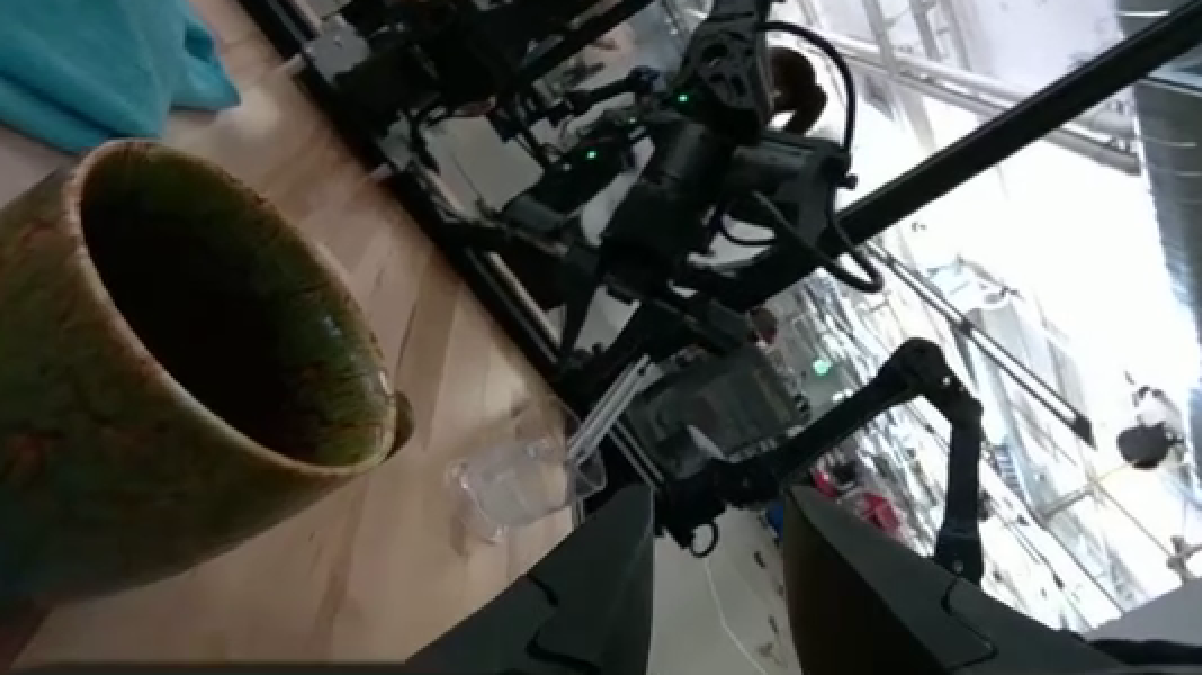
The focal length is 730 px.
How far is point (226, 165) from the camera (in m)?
0.456
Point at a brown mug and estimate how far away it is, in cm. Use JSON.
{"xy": [142, 367], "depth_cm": 14.6}
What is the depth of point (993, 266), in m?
4.660
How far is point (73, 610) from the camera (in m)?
0.227
